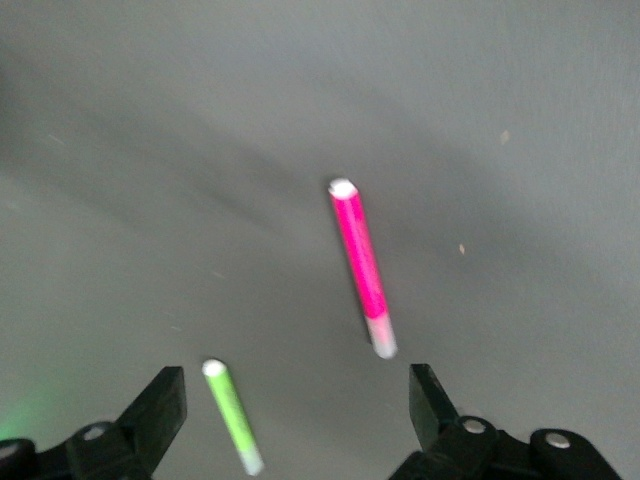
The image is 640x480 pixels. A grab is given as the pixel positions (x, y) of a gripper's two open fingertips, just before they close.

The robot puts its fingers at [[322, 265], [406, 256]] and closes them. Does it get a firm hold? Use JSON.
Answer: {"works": true}

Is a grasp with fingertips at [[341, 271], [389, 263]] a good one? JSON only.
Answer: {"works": true}

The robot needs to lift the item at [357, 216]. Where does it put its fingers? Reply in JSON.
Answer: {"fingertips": [[341, 282], [395, 272]]}

